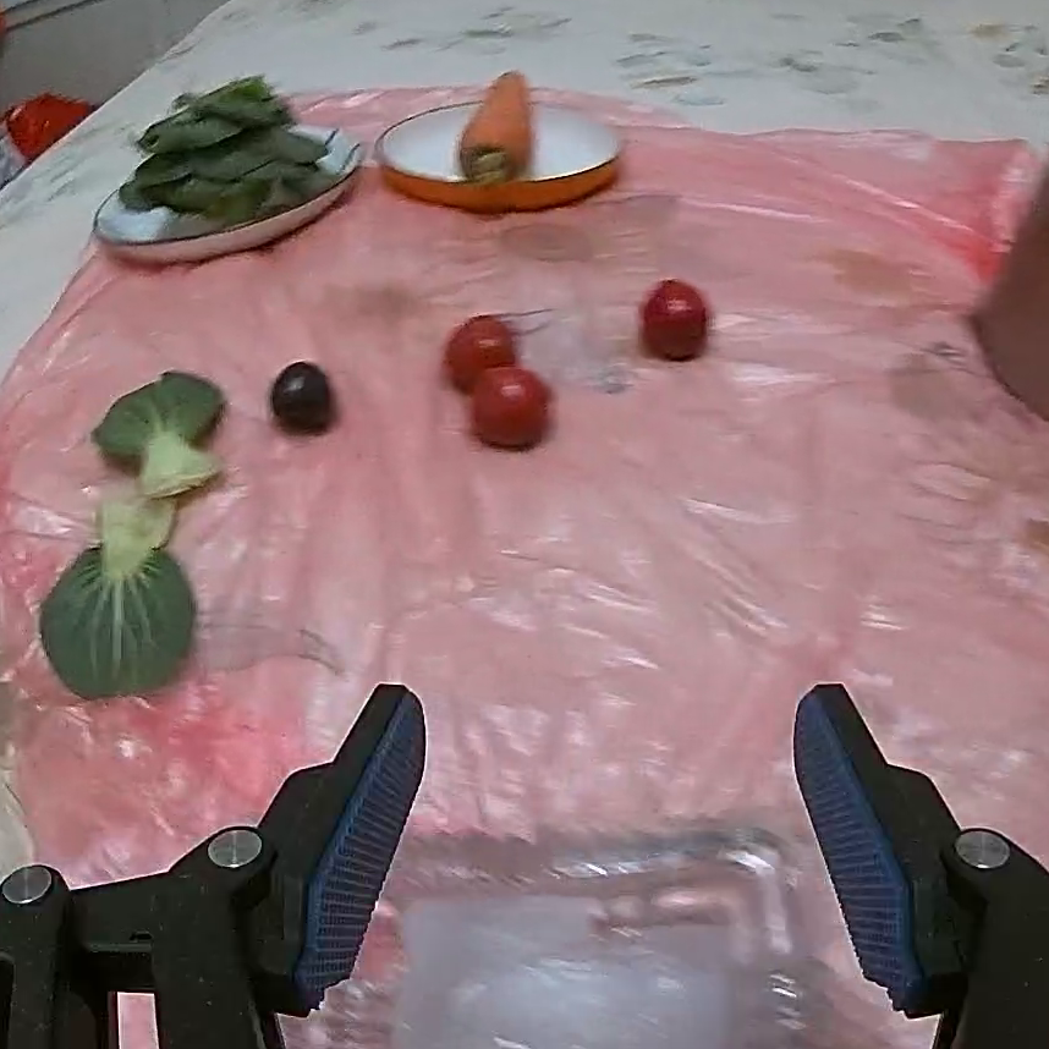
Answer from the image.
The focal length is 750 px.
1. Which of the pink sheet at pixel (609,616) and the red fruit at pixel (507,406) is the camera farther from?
red fruit
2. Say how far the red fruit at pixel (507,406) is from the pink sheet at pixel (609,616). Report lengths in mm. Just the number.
96
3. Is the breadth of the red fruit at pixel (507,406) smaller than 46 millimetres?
yes
